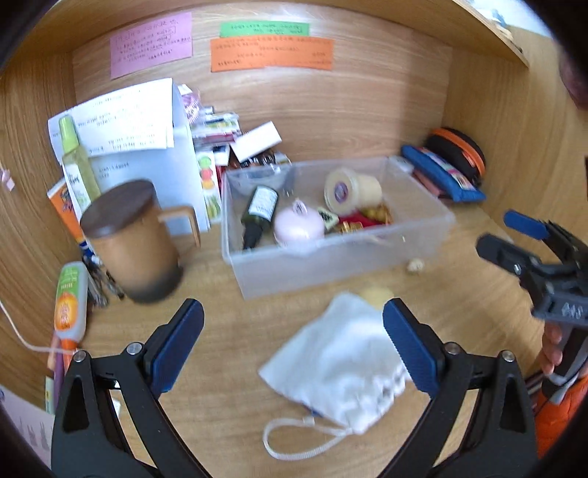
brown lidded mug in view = True
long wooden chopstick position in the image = Not found
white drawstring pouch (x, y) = <342, 368>
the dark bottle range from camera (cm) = 27.1
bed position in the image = Not visible
